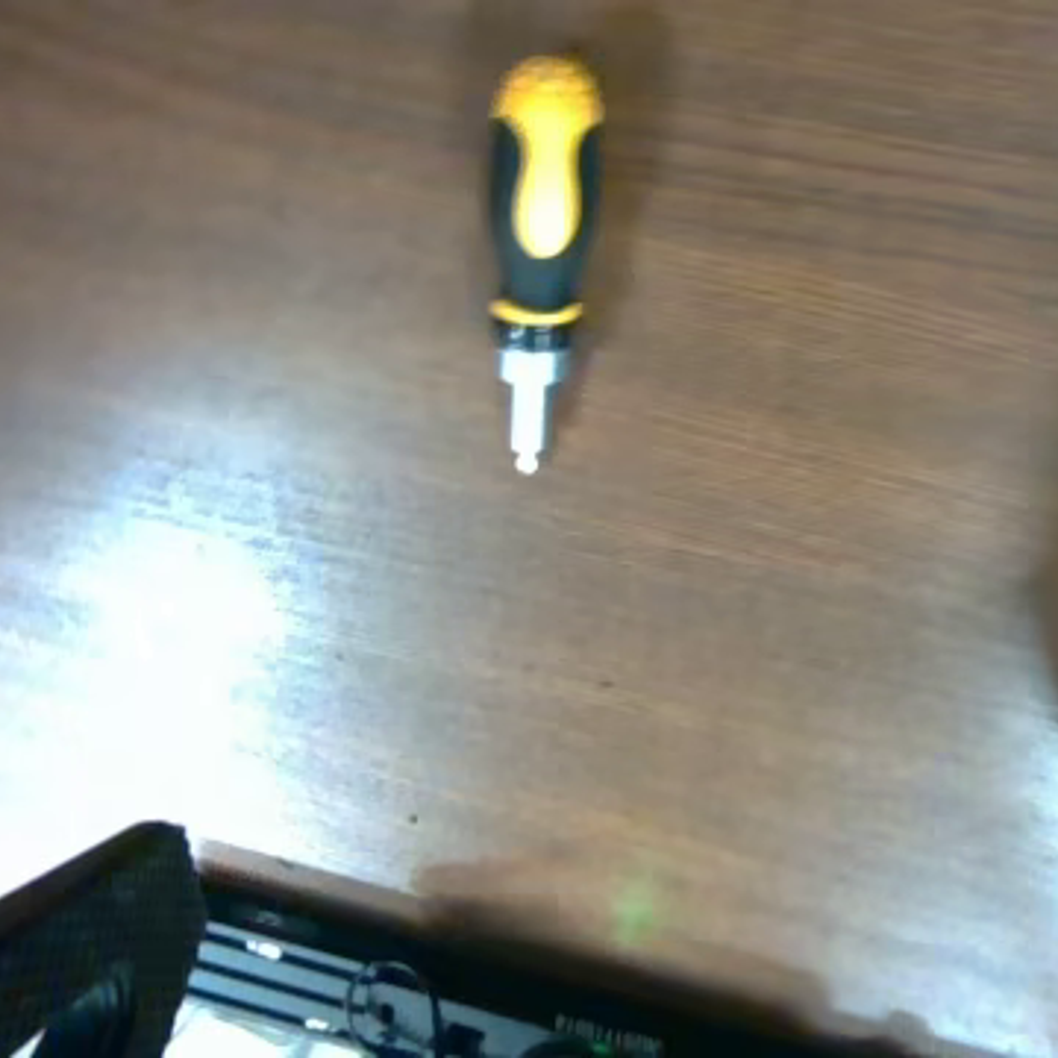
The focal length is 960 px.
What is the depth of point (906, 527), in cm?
29.8
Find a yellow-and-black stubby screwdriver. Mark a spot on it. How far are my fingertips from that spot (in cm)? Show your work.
Where the fingertips would meet: pixel (646, 869), depth ≈ 9.5 cm
Yellow-and-black stubby screwdriver: pixel (545, 116), depth ≈ 23.6 cm
Forward = object depth − fingertip depth = 23.6 − 9.5 = 14.1 cm
Right of the fingertips ≈ -2.7 cm
Down from the fingertips ≈ -13.7 cm
Total distance = √(forward² + right² + down²) = √(14.1² + (-2.7)² + (-13.7)²) = 19.8 cm
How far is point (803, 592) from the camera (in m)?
0.313
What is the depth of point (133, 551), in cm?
35.2
